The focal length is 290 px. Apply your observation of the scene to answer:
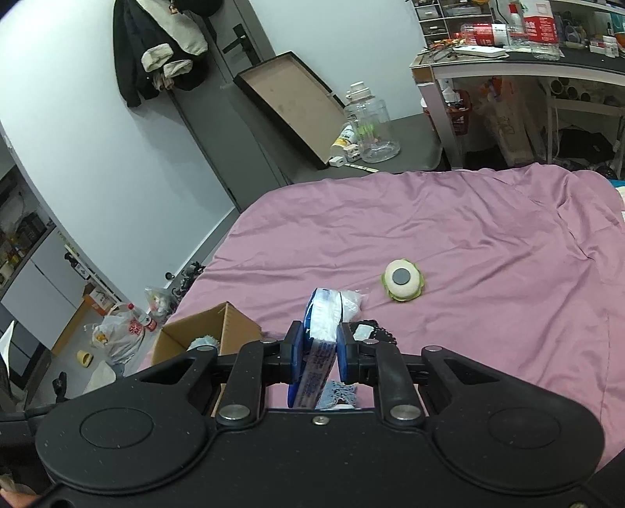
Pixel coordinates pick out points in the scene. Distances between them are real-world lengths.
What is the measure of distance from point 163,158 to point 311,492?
1738 mm

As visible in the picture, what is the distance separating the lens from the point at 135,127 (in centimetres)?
122.9

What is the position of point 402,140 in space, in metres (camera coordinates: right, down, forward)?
(0.252, -0.364, 0.834)

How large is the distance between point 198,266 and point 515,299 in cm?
140.7

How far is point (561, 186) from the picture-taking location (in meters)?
0.380

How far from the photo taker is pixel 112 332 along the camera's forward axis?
1.199 metres

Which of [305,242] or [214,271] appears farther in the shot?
[214,271]

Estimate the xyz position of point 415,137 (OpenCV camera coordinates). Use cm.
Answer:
(29.2, -36.9, 81.4)

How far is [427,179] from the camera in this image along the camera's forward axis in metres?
0.550

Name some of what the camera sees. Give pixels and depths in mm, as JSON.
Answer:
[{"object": "blue tissue pack", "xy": [318, 332], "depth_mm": 122}]

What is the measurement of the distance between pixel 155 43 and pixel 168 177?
2.536ft

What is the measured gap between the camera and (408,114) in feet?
3.229

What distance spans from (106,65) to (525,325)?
190.4 centimetres

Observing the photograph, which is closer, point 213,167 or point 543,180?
point 543,180

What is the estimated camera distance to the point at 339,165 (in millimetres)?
862

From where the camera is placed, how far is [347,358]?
0.311 feet

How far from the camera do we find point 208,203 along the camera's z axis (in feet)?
5.602

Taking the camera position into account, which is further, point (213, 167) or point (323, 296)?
point (213, 167)
